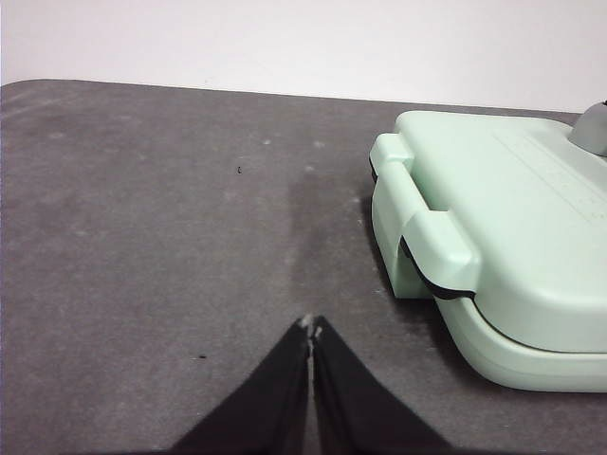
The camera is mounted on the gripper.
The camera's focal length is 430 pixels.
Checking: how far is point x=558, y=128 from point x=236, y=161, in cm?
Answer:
Roughly 30.8cm
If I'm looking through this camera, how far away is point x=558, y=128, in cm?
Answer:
Roughly 37.2cm
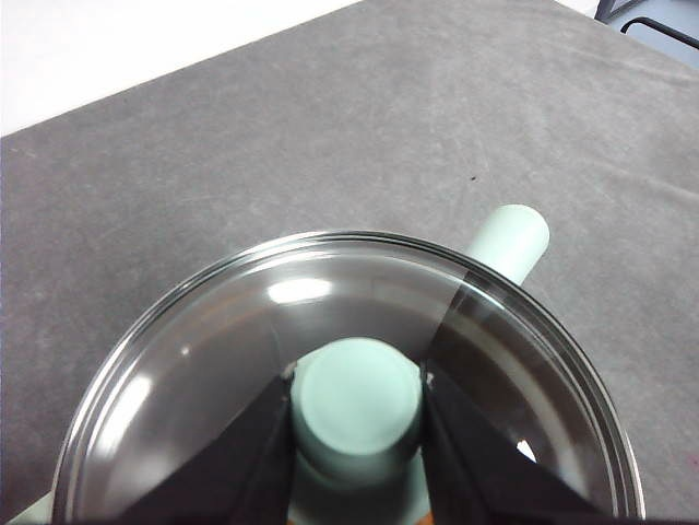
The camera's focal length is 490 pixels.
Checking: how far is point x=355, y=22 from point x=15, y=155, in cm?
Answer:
Roughly 38.2cm
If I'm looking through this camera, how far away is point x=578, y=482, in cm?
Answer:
Roughly 14.6cm
